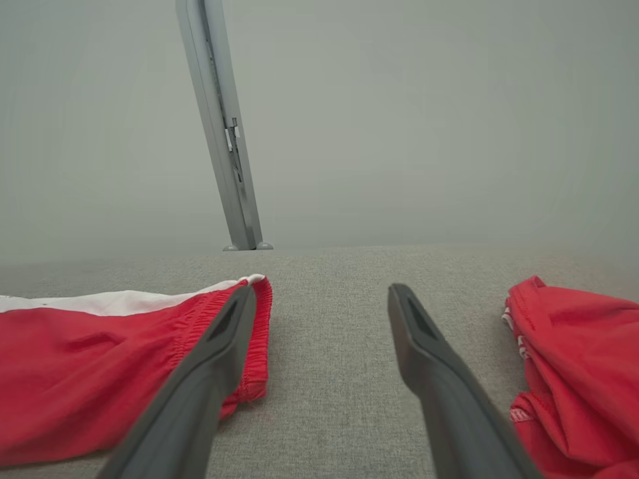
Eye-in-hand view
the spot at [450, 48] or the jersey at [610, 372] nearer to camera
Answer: Going with the jersey at [610, 372].
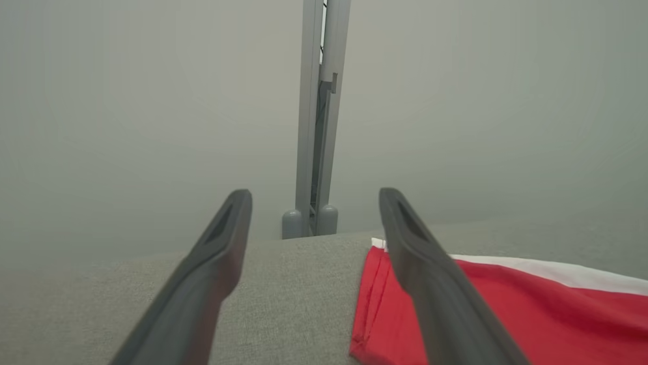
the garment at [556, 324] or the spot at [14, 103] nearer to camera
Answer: Going with the garment at [556, 324].
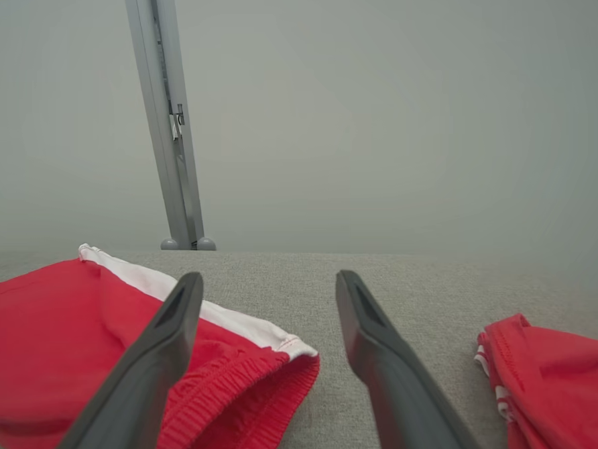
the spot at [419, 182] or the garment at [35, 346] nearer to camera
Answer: Going with the garment at [35, 346].
